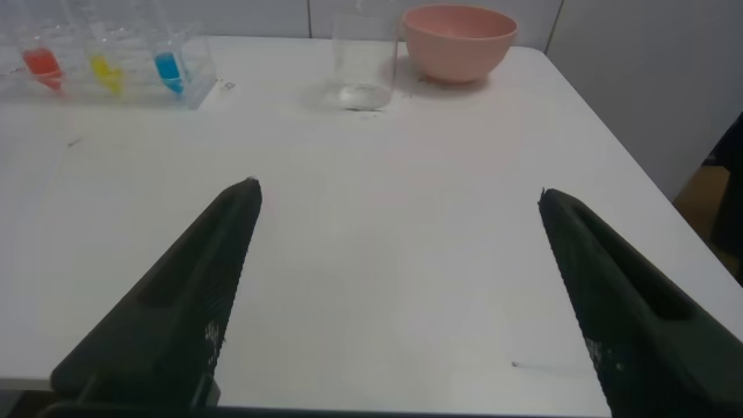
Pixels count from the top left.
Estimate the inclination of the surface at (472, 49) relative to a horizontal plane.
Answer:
76 degrees
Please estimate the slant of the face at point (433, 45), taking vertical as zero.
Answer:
17 degrees
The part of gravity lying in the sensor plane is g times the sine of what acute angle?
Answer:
48 degrees
